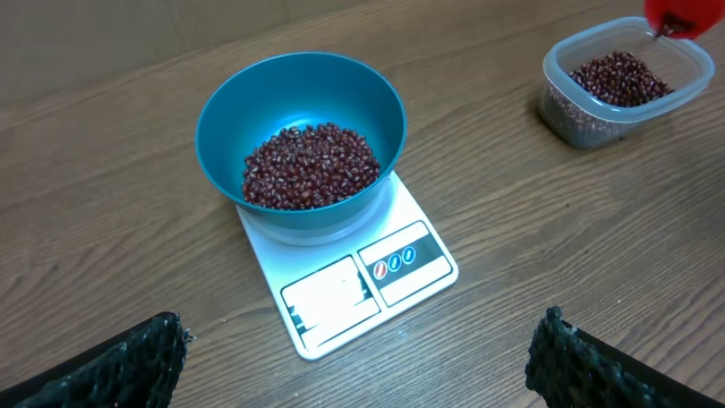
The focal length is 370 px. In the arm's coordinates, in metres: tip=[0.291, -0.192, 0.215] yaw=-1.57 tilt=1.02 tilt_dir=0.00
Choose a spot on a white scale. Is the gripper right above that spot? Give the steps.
White scale: pixel (354, 271)
Going straight down, the gripper lands at: (360, 402)
Offset right in the image ~ -0.006 m
Offset up in the image ~ 0.098 m
Image right, in the arm's axes = (cos(yaw), sin(yaw)) = (cos(-1.57), sin(-1.57)) = (0.001, -1.000)
Image up, in the arm's axes = (-sin(yaw), cos(yaw)) = (1.000, 0.001)
Move = offset right * image right + offset up * image up = -0.006 * (0.001, -1.000) + 0.098 * (1.000, 0.001) = (0.098, 0.006) m
New position = tip + move = (0.291, -0.192) + (0.098, 0.006) = (0.389, -0.186) m
Length of the move = sqrt(0.098**2 + 0.006**2) = 0.098 m
Lined up (within 0.02 m)? 0.098 >= 0.02, so no
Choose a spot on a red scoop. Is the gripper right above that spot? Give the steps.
Red scoop: pixel (681, 18)
Going straight down, the gripper lands at: (360, 402)
Offset right in the image ~ 0.281 m
Offset up in the image ~ 0.290 m
Image right, in the arm's axes = (cos(yaw), sin(yaw)) = (cos(-1.57), sin(-1.57)) = (0.001, -1.000)
Image up, in the arm's axes = (-sin(yaw), cos(yaw)) = (1.000, 0.001)
Move = offset right * image right + offset up * image up = 0.281 * (0.001, -1.000) + 0.290 * (1.000, 0.001) = (0.290, -0.281) m
New position = tip + move = (0.291, -0.192) + (0.290, -0.281) = (0.581, -0.473) m
Length of the move = sqrt(0.290**2 + (-0.281)**2) = 0.404 m
Lined up (within 0.02 m)? 0.404 >= 0.02, so no
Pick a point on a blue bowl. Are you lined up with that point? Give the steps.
Blue bowl: pixel (300, 90)
Going straight down, the gripper lands at: (360, 402)
Offset right in the image ~ -0.060 m
Offset up in the image ~ 0.262 m
Image right, in the arm's axes = (cos(yaw), sin(yaw)) = (cos(-1.57), sin(-1.57)) = (0.001, -1.000)
Image up, in the arm's axes = (-sin(yaw), cos(yaw)) = (1.000, 0.001)
Move = offset right * image right + offset up * image up = -0.060 * (0.001, -1.000) + 0.262 * (1.000, 0.001) = (0.262, 0.060) m
New position = tip + move = (0.291, -0.192) + (0.262, 0.060) = (0.553, -0.132) m
Length of the move = sqrt(0.262**2 + 0.060**2) = 0.269 m
Lined up (within 0.02 m)? 0.269 >= 0.02, so no
